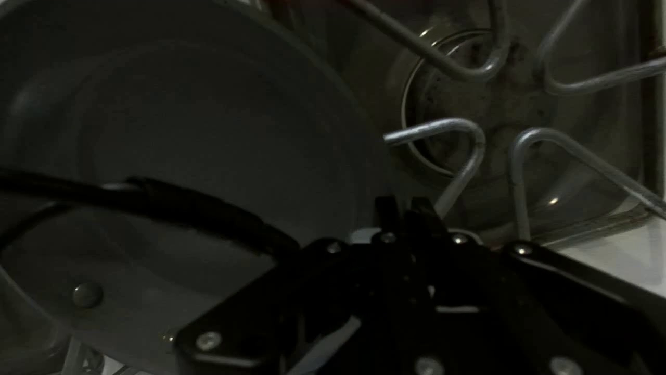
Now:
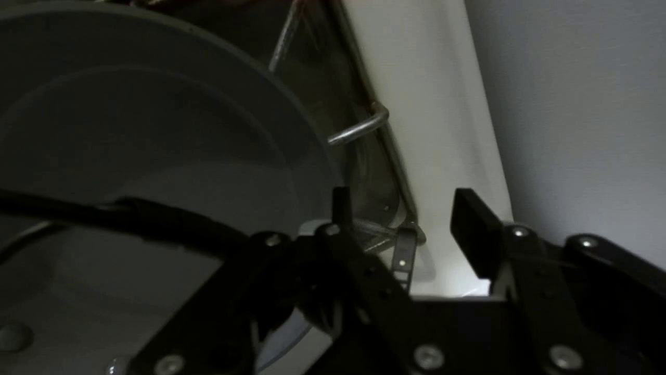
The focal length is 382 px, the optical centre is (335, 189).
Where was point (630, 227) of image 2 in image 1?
out of view
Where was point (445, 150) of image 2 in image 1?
out of view
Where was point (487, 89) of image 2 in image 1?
out of view
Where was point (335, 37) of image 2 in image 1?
out of view
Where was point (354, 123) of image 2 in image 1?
[617, 69]
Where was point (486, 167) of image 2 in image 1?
out of view
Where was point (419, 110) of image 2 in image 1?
out of view
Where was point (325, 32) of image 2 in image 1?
out of view
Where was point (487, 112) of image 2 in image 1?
out of view
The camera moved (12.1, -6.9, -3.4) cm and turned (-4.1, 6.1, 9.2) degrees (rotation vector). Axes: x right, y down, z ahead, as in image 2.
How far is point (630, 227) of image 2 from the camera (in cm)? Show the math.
Same point in image 1: out of view, so can't triangulate
Depth by eye ≈ 28.1 cm
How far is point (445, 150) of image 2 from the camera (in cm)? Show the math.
Same point in image 1: out of view, so can't triangulate
Depth by eye ≈ 29.1 cm
